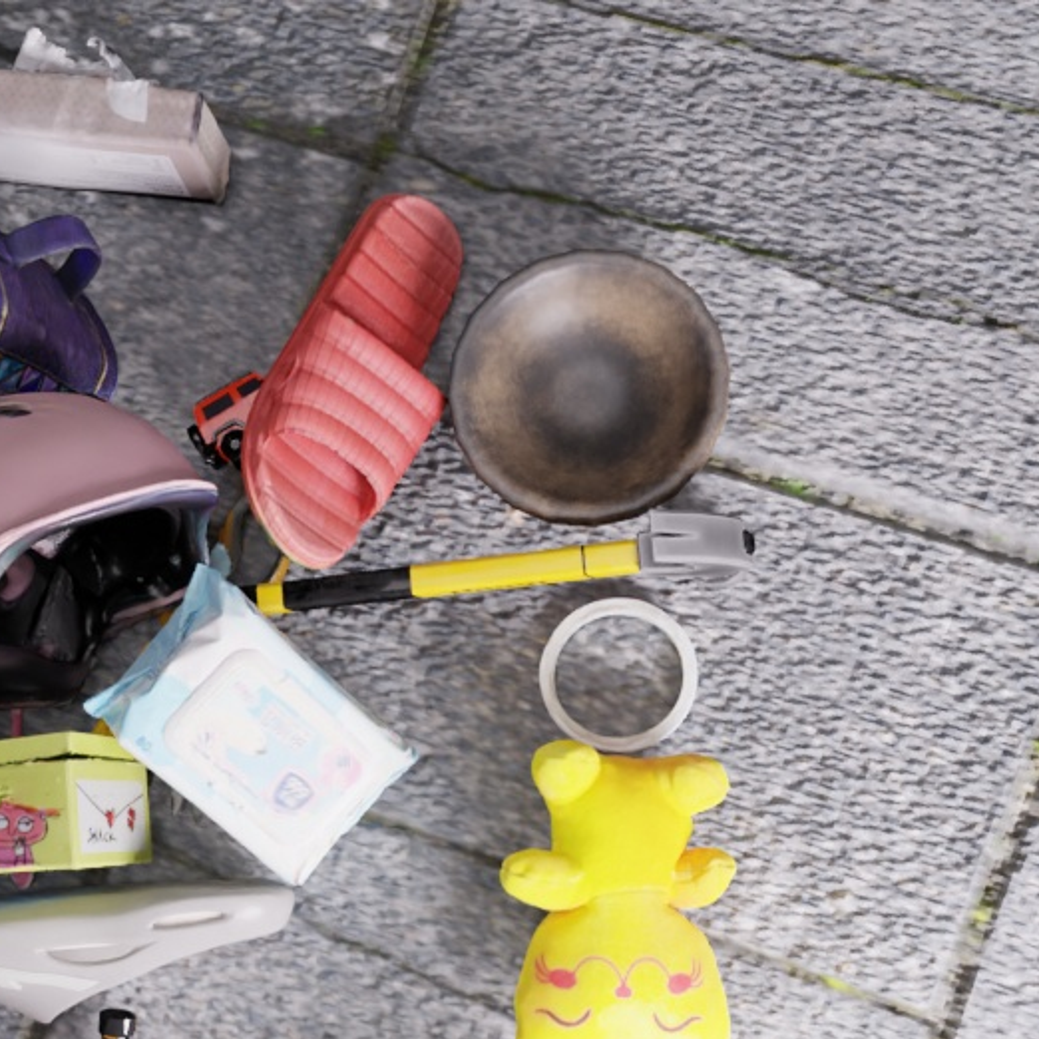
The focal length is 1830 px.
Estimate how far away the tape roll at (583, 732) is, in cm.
109.7
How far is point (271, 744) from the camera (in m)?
1.039
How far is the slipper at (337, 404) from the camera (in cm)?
108.1
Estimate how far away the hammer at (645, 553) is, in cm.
106.1
